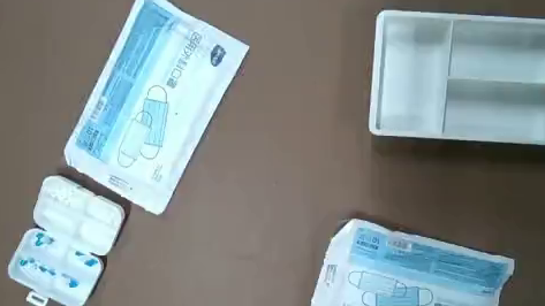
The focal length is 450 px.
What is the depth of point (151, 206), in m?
0.586
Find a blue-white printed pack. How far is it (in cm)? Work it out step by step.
Location: (171, 67)
Edges: (107, 185), (195, 18)
Size in the image = sqrt((195 - 107)^2 + (185 - 18)^2) = 189 px
Actual size: about 24.0 cm
Depth = focal length * actual size / size in the image = 450 * 24.0 / 189 = 57.1 cm
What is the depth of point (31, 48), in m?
0.563
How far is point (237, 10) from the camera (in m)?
0.550
